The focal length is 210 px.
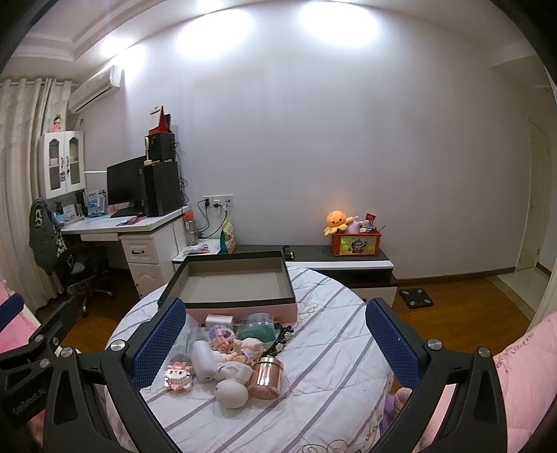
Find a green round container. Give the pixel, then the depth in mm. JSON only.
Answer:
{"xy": [259, 329], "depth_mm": 341}

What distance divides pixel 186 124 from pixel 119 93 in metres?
0.999

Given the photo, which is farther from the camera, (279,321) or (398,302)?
(398,302)

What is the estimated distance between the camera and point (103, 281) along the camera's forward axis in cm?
169.0

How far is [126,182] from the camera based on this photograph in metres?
1.439

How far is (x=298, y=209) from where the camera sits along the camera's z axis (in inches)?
60.70

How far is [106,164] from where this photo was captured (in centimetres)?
157.9

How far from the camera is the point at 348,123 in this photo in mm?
1301

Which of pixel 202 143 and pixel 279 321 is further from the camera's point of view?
pixel 202 143

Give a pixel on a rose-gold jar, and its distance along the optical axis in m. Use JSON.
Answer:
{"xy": [266, 377], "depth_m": 0.248}

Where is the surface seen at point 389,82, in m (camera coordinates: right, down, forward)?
(0.877, -1.197, 1.135)

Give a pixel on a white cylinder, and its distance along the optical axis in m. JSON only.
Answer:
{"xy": [204, 359], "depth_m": 0.268}

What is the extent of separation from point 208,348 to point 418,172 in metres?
1.747

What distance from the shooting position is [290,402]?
0.231 meters

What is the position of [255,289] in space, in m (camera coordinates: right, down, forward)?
(-0.046, 0.123, 0.520)

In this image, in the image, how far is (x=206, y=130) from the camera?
141.6 centimetres

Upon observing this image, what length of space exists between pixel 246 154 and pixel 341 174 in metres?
0.695

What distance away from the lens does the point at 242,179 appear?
151.6cm

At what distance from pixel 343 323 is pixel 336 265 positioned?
0.922 metres

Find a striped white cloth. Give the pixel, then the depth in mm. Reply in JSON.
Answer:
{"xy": [334, 362], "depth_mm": 295}

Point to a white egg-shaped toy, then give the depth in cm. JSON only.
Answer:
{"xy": [231, 393], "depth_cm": 22.1}

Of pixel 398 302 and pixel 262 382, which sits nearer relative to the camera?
pixel 262 382

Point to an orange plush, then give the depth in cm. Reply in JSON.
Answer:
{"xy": [336, 221], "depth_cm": 137.1}
